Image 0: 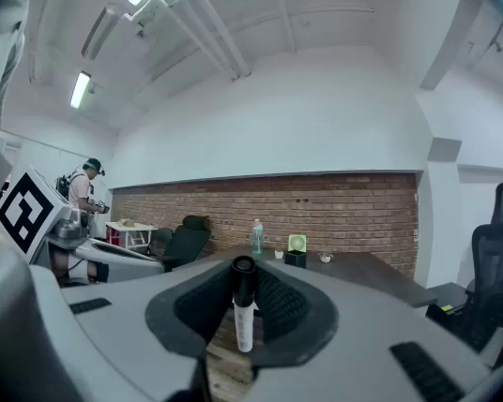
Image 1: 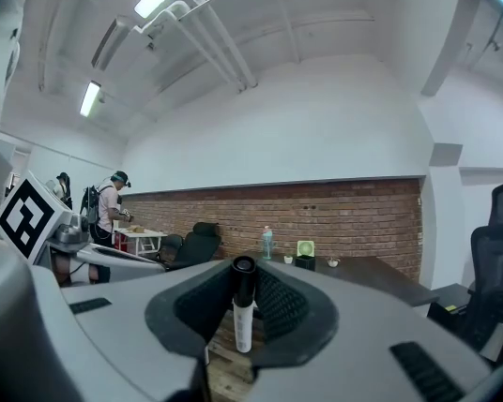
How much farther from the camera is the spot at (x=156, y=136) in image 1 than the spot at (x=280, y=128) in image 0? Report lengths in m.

1.23

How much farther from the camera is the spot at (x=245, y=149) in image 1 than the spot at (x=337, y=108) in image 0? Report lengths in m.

0.46

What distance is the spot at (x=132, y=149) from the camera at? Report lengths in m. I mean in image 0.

2.46

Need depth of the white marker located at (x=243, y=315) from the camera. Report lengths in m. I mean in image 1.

0.11

